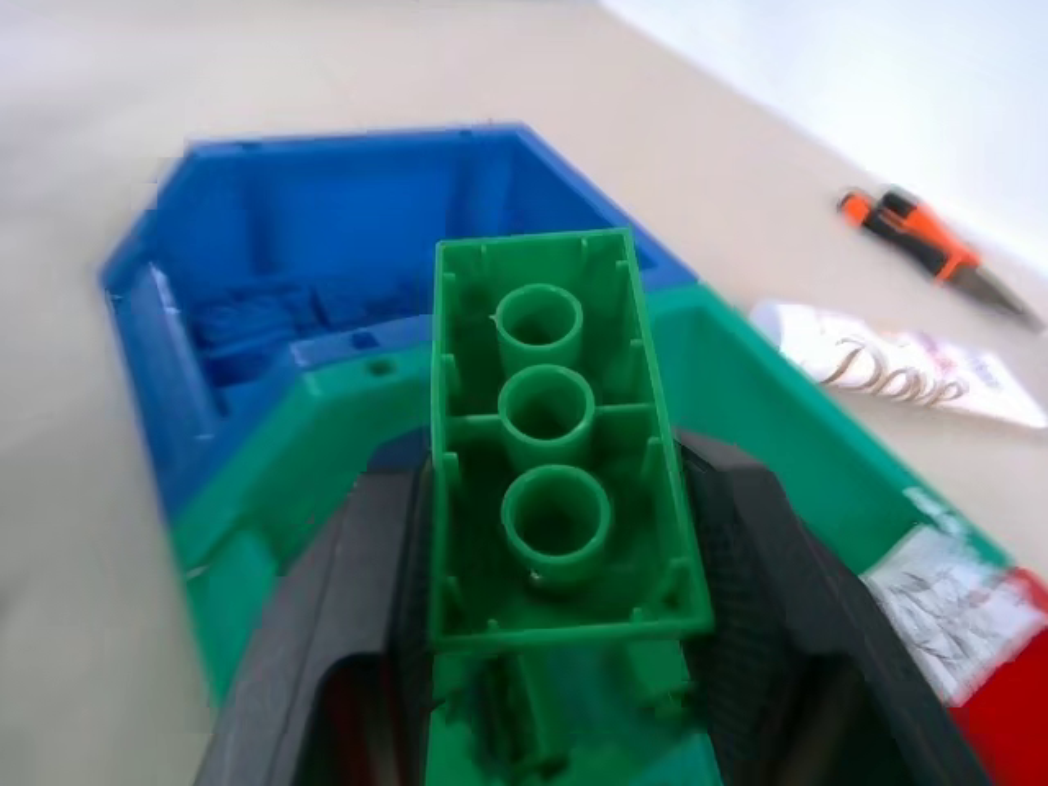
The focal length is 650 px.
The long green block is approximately 1.1 inches in width.
